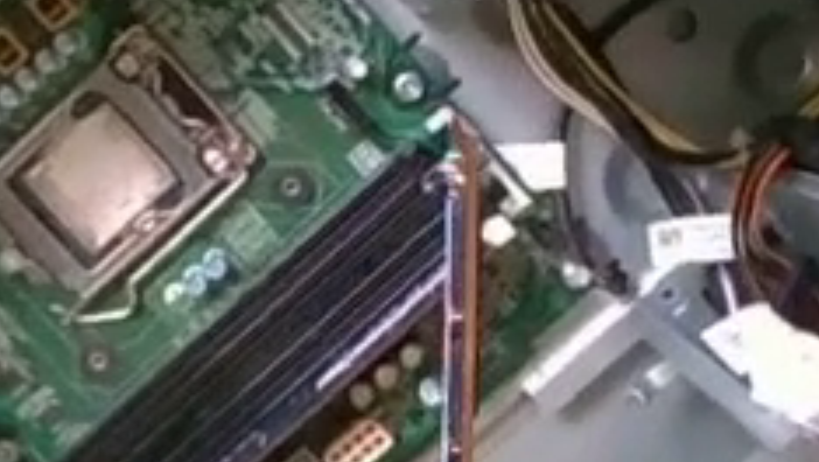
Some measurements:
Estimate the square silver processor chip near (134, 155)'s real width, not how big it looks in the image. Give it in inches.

2.6 inches

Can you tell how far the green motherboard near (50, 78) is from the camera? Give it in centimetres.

38.8 centimetres

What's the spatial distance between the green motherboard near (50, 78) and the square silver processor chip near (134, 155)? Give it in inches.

1.3 inches

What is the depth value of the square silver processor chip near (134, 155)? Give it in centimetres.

38.7 centimetres

